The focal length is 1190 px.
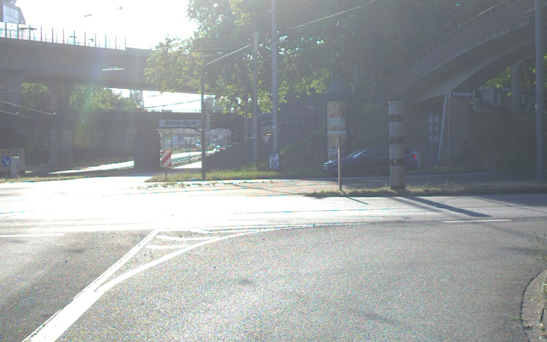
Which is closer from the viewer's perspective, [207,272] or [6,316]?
[6,316]

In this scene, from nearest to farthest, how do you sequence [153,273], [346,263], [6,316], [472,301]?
[6,316], [472,301], [153,273], [346,263]

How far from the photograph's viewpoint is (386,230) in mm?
19981

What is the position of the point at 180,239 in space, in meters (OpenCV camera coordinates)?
(-1.45, 1.06, 18.54)

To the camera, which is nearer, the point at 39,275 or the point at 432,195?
the point at 39,275

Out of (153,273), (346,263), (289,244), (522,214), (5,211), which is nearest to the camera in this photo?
(153,273)

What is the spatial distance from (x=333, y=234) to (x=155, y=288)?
287 inches

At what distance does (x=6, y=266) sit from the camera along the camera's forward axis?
15.0 m

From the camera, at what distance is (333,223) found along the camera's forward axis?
73.0ft

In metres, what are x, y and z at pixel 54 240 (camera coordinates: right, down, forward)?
(-3.40, 1.08, 18.49)

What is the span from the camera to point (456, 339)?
30.8 feet

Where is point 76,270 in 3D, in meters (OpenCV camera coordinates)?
(-2.39, 1.19, 14.42)

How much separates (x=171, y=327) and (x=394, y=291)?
3255mm

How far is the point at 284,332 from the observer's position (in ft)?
31.7

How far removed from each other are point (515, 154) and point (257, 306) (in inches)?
2477

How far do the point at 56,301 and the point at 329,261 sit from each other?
4.88 metres

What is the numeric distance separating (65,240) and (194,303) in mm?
7554

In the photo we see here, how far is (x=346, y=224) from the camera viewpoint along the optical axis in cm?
2165

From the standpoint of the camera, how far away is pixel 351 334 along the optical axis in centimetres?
961

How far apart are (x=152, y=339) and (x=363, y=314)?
228cm

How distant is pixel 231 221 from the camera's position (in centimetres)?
2272

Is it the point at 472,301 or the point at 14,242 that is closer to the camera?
the point at 472,301

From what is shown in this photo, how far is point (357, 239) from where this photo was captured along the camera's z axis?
1871 centimetres
